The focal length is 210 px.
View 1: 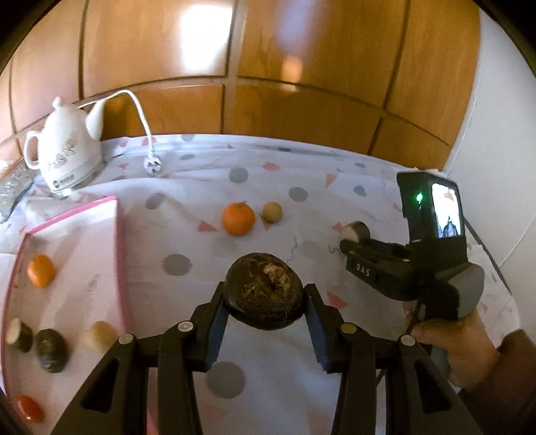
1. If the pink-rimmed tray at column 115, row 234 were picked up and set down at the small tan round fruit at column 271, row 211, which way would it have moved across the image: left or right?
right
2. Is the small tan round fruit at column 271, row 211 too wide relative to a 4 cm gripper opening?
No.
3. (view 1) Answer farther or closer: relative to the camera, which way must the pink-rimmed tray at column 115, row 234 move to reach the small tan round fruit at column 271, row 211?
farther
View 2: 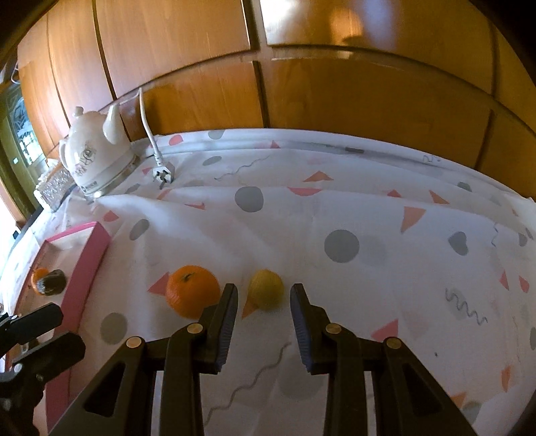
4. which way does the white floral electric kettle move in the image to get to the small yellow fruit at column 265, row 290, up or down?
down
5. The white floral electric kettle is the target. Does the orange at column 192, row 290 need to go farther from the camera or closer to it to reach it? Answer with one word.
farther
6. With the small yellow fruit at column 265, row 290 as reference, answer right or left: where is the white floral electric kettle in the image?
left
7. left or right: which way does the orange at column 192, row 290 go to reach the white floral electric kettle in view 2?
left
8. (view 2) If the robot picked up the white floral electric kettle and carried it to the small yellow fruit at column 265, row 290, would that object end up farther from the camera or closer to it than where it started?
closer
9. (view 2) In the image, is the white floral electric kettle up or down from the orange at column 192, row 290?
up
